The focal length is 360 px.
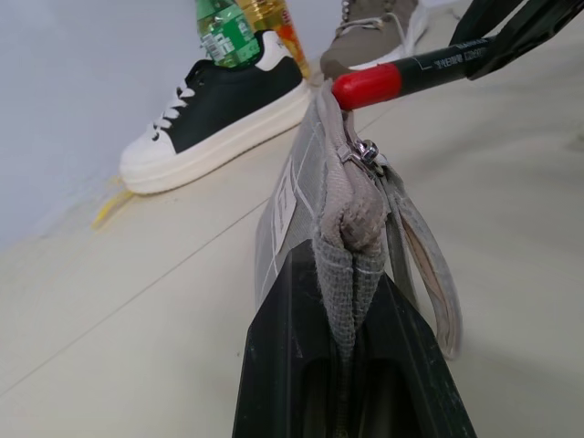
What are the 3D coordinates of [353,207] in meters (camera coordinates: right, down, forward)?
(0.011, -0.003, 0.067)

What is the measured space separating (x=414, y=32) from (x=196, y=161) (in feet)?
1.177

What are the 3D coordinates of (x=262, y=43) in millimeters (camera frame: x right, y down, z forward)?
(-34, -207, 416)

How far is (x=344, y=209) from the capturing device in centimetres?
6.6

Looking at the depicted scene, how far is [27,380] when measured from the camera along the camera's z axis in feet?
0.818

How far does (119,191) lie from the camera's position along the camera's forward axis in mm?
512

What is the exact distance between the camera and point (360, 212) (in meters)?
0.066

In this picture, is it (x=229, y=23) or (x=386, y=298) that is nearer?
(x=386, y=298)

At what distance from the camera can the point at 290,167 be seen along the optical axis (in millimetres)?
139

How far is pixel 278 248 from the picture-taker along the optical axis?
13.5 cm

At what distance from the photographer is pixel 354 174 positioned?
0.264 ft

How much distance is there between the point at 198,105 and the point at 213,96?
0.019m

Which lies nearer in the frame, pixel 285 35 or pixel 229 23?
pixel 229 23

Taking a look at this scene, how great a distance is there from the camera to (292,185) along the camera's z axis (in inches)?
5.22

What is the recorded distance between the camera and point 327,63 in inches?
17.87

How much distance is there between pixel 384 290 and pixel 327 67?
44.2 centimetres

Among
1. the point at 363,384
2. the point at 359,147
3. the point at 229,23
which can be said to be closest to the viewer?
the point at 363,384

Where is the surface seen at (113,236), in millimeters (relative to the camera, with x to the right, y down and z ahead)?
(-198, 17, 398)

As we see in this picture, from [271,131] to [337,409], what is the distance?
1.286 feet

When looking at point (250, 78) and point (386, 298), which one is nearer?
point (386, 298)

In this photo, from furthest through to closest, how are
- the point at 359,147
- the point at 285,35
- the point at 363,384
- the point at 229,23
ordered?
1. the point at 285,35
2. the point at 229,23
3. the point at 359,147
4. the point at 363,384

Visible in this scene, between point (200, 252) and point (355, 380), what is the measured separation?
0.243 m

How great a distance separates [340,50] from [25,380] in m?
0.465
